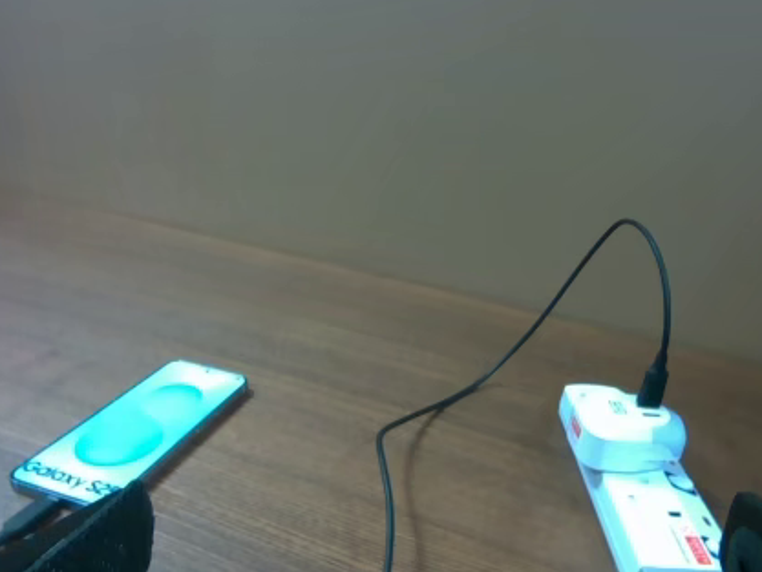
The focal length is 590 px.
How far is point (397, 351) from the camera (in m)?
0.526
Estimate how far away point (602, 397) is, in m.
0.388
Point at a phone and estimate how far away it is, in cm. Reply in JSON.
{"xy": [112, 450], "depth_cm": 35.7}
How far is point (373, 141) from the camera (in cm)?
62.1
